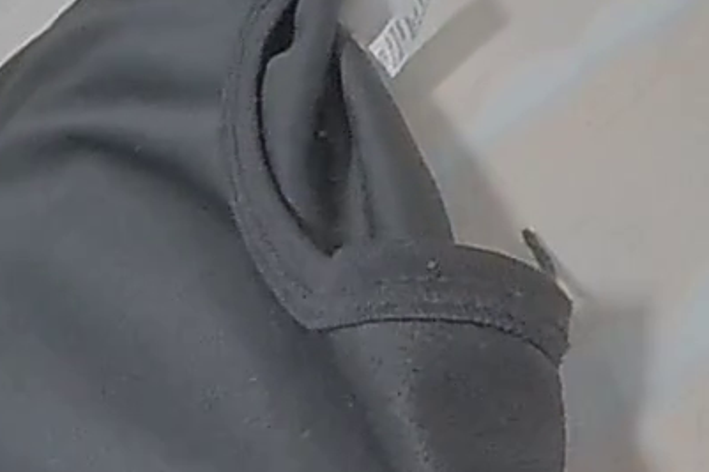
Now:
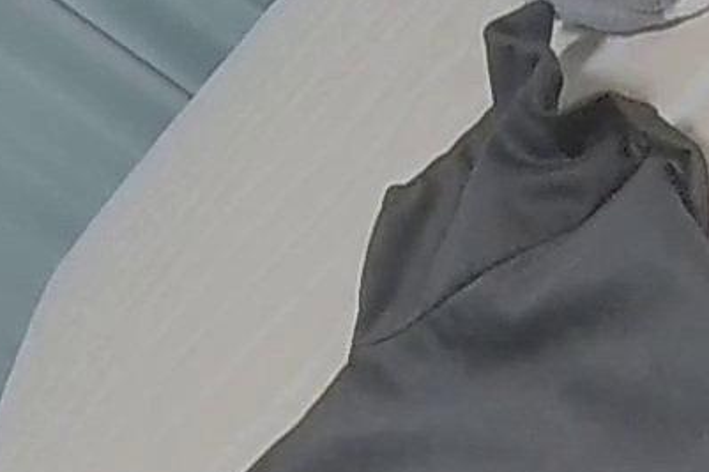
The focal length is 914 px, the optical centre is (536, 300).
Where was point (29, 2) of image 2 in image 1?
out of view
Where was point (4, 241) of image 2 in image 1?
out of view
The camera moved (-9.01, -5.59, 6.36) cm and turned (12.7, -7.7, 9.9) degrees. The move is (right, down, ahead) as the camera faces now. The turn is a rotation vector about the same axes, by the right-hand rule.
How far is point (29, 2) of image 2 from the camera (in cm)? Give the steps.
Same point in image 1: out of view, so can't triangulate
Depth ≈ 151.0 cm
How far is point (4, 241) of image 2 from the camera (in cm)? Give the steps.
Same point in image 1: out of view, so can't triangulate
Depth ≈ 180.6 cm
